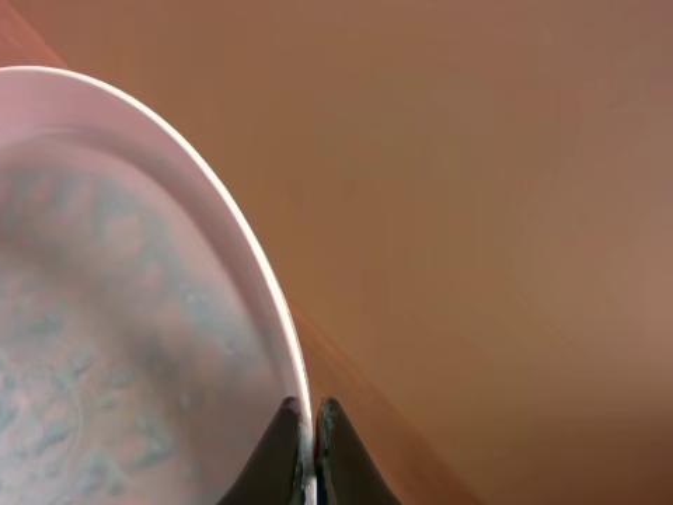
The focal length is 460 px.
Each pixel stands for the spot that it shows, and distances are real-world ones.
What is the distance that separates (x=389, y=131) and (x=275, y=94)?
136 mm

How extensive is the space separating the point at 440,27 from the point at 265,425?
0.453m

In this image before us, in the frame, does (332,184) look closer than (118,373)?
No

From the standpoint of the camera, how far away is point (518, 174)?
1.626 feet

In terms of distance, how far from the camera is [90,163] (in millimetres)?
114

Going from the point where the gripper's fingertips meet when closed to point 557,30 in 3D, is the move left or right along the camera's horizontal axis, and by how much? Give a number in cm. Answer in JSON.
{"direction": "right", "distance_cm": 20.6}

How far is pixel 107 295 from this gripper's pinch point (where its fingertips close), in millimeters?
61

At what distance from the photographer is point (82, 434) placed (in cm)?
11.9

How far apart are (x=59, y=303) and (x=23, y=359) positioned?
22mm

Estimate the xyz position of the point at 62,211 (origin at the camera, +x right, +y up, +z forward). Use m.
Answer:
(-0.073, 0.011, 0.117)

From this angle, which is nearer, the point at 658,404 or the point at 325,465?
the point at 325,465

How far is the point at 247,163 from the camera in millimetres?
558

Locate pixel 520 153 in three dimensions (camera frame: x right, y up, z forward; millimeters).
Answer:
(191, 103, 484)

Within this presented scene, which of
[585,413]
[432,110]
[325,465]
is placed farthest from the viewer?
[585,413]

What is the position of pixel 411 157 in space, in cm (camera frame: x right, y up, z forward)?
(8.5, 10.8, 52.6)

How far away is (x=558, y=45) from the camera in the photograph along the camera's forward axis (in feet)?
1.396

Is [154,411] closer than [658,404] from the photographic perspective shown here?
Yes

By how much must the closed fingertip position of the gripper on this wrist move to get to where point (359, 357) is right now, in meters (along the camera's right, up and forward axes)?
(0.039, -0.119, 0.577)

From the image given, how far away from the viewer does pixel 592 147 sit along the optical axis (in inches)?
18.13

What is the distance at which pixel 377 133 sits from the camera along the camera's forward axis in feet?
1.707

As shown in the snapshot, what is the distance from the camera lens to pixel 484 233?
0.544 metres

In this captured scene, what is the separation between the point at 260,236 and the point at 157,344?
1.644 ft

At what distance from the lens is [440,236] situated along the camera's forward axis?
56.3cm

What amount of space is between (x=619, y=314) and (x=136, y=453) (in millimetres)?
563

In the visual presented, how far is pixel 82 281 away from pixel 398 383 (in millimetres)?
612

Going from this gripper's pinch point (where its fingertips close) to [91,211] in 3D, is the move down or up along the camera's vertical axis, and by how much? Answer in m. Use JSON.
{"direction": "up", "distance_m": 0.045}

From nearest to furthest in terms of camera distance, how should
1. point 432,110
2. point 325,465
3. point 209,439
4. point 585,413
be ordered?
point 325,465 → point 209,439 → point 432,110 → point 585,413
